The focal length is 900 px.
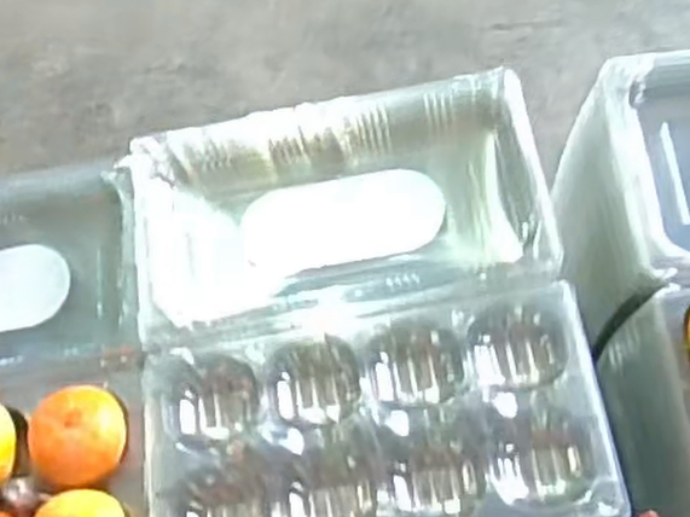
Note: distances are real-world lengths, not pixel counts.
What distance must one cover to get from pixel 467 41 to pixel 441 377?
1.151 m

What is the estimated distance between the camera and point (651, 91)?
1.888 ft

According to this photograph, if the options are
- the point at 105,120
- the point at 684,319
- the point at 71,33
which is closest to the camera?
the point at 684,319

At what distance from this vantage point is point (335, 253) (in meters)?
0.594

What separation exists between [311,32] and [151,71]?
0.965 feet

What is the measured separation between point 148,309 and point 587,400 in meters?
0.274

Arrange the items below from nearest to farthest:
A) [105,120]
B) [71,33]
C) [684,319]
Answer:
[684,319], [105,120], [71,33]

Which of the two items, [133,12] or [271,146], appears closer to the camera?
[271,146]

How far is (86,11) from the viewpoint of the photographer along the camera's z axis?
1779 millimetres

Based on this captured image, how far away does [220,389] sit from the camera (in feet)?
1.845

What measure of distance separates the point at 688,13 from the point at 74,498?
1.439 metres

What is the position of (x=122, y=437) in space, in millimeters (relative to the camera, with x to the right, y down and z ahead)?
(-131, 106, 538)

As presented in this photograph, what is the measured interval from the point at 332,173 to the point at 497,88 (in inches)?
4.89

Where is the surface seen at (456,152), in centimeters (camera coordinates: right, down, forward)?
(7.5, -7.1, 60.5)

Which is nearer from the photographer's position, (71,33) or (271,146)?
(271,146)

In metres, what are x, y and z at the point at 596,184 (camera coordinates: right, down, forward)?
(0.176, -0.052, 0.627)

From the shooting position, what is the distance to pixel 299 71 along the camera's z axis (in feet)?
5.114

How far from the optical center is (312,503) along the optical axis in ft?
1.718

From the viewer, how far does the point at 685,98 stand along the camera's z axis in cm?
57.8

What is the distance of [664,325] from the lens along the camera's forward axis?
1.754 feet

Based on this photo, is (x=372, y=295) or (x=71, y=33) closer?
(x=372, y=295)

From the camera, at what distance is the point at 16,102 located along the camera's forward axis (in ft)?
5.331
